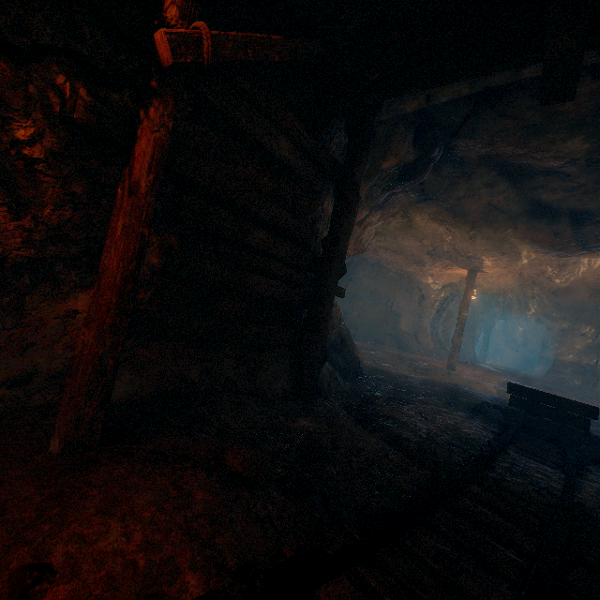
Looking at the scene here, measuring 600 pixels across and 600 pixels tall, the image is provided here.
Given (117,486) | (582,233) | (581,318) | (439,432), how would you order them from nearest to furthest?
1. (117,486)
2. (439,432)
3. (582,233)
4. (581,318)

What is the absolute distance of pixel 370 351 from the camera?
509 inches

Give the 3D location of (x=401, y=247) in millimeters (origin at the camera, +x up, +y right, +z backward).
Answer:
(2138, 4180, -12328)

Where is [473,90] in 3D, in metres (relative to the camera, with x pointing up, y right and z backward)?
(2.69, 2.24, -3.86)

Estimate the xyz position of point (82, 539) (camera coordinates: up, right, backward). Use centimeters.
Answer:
(-108, -98, -135)

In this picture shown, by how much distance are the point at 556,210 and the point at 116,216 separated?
9.22 m

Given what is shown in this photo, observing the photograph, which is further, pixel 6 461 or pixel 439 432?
pixel 439 432

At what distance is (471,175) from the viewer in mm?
6660

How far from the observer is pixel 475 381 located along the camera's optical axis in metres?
10.7

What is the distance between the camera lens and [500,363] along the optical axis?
29.1 metres

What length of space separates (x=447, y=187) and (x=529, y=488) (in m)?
6.48

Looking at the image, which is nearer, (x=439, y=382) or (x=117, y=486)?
(x=117, y=486)

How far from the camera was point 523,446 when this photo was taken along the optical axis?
441 centimetres

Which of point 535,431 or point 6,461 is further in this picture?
point 535,431

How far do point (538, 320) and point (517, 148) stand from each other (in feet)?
76.4

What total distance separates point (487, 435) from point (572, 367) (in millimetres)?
20471

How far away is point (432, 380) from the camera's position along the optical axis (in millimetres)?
9156

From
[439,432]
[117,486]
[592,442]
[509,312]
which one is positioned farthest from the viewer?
[509,312]

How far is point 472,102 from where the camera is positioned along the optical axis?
471 centimetres

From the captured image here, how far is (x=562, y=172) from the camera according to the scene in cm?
589

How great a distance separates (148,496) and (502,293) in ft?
66.1

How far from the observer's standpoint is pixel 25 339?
2.50 meters

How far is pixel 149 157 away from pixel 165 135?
197 mm
